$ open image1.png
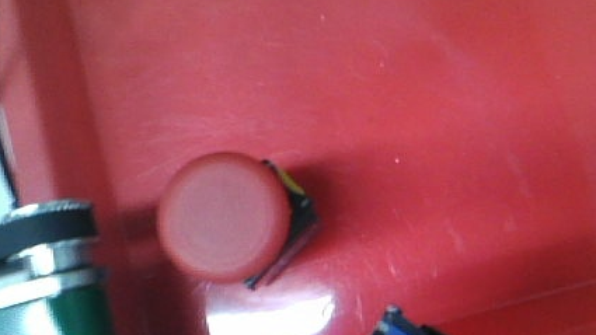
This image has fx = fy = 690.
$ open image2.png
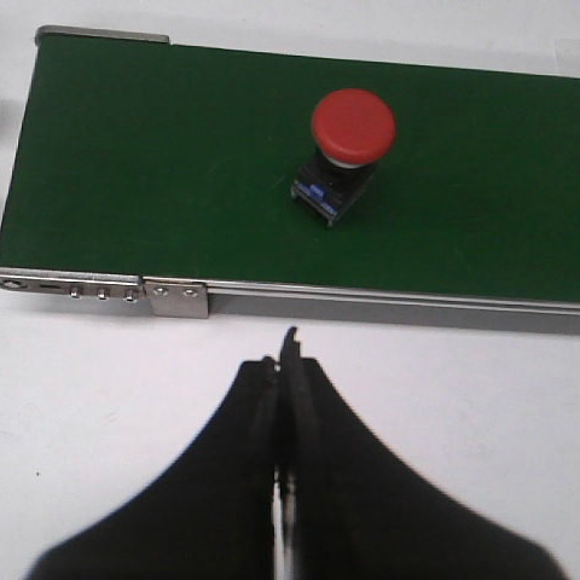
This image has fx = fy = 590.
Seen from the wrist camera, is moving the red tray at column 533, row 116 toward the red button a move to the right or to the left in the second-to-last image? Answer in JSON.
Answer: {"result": "left"}
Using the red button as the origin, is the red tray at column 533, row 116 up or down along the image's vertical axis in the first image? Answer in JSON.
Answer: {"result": "up"}
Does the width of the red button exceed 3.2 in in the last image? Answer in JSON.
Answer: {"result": false}
